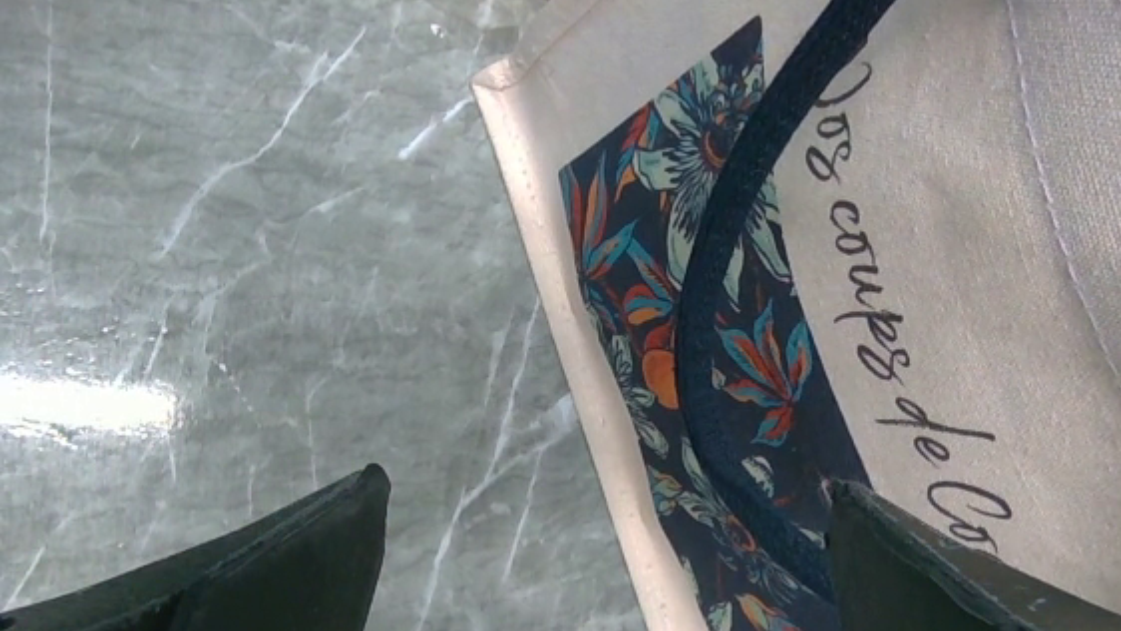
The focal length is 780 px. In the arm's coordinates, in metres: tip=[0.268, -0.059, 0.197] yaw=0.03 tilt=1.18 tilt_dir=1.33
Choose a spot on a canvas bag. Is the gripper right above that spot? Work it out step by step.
Canvas bag: at (994, 310)
Where the gripper would land: (358, 530)
Gap right in the image ≈ 0.084 m
Gap up in the image ≈ 0.045 m
Image right, in the arm's axes = (cos(yaw), sin(yaw)) = (cos(0.03), sin(0.03)) = (1.000, 0.030)
Image up, in the arm's axes = (-sin(yaw), cos(yaw)) = (-0.030, 1.000)
Move = gap right * image right + gap up * image up = 0.084 * (1.000, 0.030) + 0.045 * (-0.030, 1.000) = (0.083, 0.048) m
Goal = tip + move = (0.268, -0.059) + (0.083, 0.048) = (0.351, -0.011) m
Distance to move = sqrt(0.083^2 + 0.048^2) = 0.096 m
Lined up (within 0.02 m)? 0.096 >= 0.02, so no
